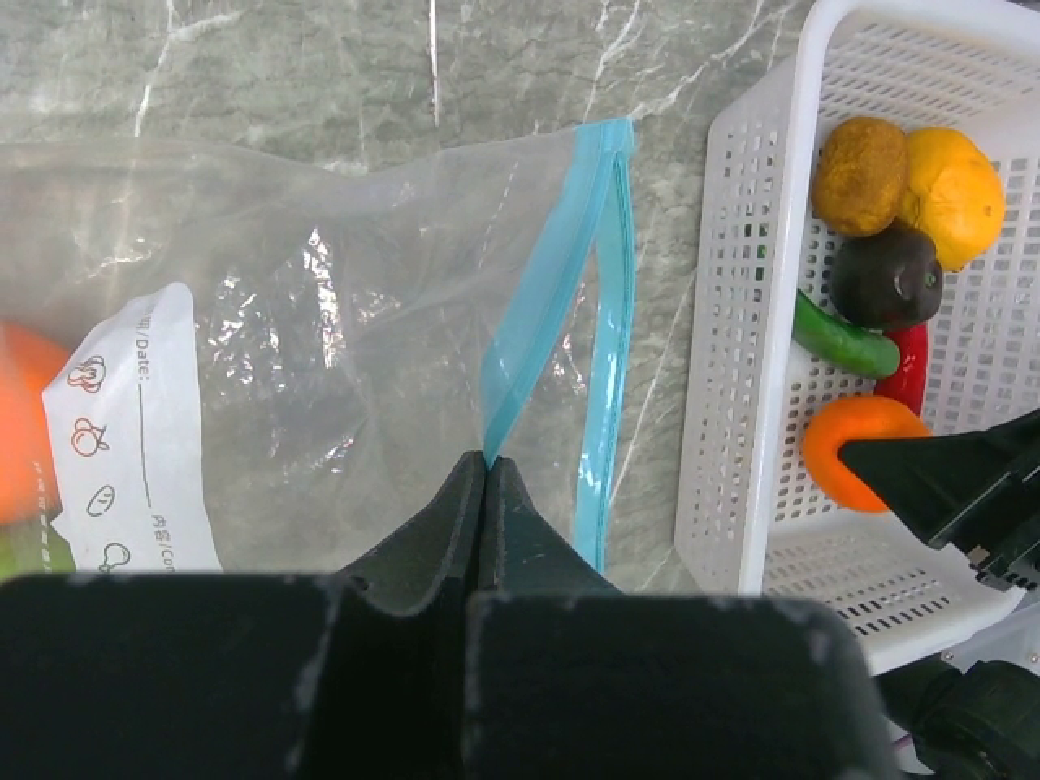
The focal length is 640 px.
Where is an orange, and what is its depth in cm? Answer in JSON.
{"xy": [951, 202], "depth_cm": 37.8}
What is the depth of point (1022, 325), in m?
0.408
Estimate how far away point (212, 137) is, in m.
0.266
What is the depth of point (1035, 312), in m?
0.402
